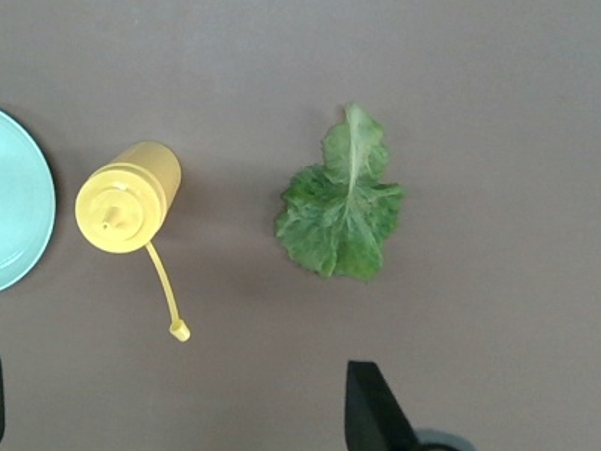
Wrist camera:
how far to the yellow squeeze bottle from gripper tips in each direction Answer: left by 5.3 centimetres, up by 0.3 centimetres and forward by 24.1 centimetres
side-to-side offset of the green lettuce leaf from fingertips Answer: right by 13.1 centimetres
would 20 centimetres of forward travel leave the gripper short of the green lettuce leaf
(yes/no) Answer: yes
